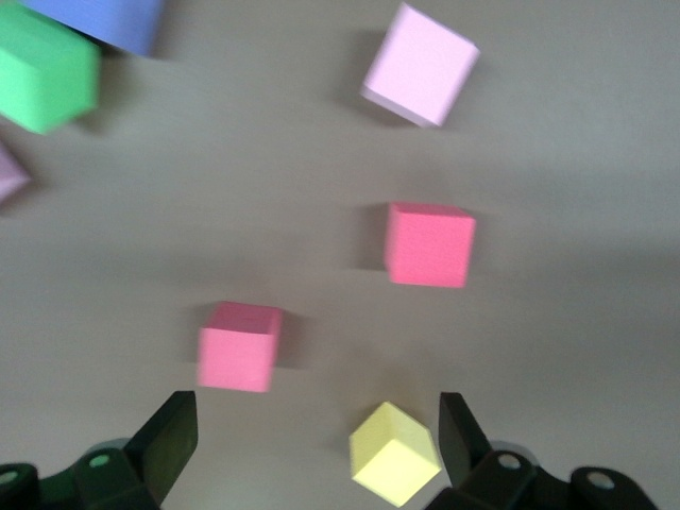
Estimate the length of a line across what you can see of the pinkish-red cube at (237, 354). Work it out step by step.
Real span: about 8.0 cm
Edges: (233, 388), (243, 304)
Span in the image = sqrt((243 - 233)^2 + (388 - 304)^2) = 85 px
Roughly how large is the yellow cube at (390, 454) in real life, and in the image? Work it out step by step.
Real span: about 8.8 cm
Edges: (360, 424), (423, 487)
Span in the image = sqrt((423 - 360)^2 + (487 - 424)^2) = 89 px
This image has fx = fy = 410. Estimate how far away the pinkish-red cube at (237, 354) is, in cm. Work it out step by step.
Depth = focal length * real span / span in the image = 410 * 8.0 / 85 = 38.6 cm
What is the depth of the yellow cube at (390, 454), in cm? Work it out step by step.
Depth = focal length * real span / span in the image = 410 * 8.8 / 89 = 40.5 cm
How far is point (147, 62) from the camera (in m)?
0.353
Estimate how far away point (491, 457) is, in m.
0.108
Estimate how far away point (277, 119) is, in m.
0.366
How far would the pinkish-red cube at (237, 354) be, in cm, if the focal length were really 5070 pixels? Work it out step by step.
Depth = focal length * real span / span in the image = 5070 * 8.0 / 85 = 477.2 cm
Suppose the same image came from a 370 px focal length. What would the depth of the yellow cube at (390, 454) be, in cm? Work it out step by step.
Depth = focal length * real span / span in the image = 370 * 8.8 / 89 = 36.6 cm
